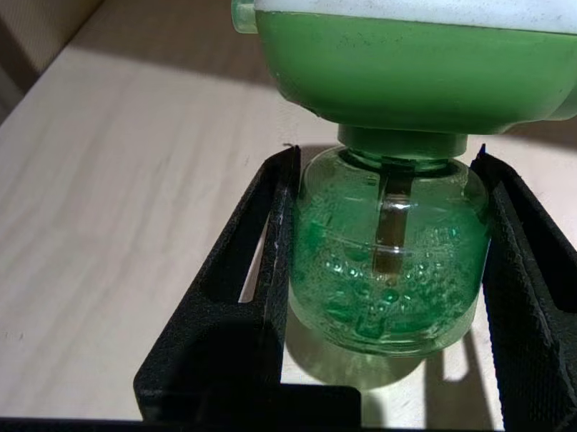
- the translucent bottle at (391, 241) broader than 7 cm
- Nope.
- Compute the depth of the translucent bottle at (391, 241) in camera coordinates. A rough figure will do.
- About 0.10 m.
